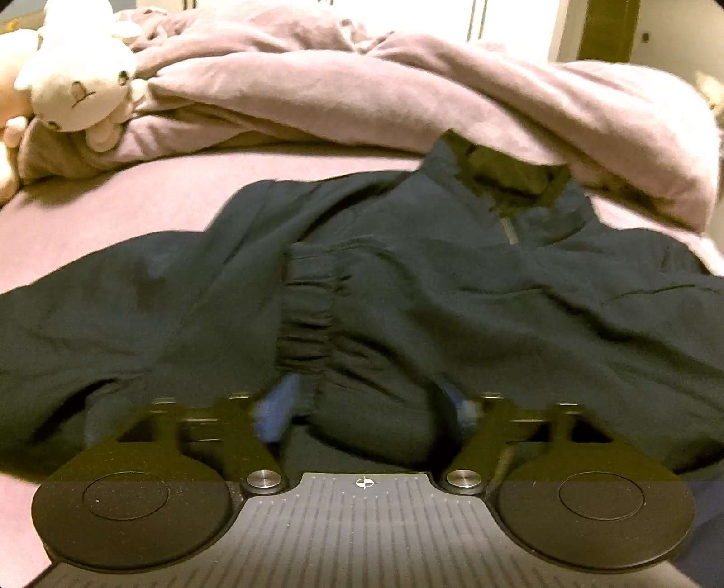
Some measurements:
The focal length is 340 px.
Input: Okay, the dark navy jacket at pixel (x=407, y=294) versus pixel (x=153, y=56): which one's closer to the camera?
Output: dark navy jacket at pixel (x=407, y=294)
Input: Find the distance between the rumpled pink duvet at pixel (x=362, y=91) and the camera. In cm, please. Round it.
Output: 35
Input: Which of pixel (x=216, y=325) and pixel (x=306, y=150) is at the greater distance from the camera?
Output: pixel (x=306, y=150)
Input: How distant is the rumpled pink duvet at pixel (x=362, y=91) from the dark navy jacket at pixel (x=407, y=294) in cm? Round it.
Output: 31
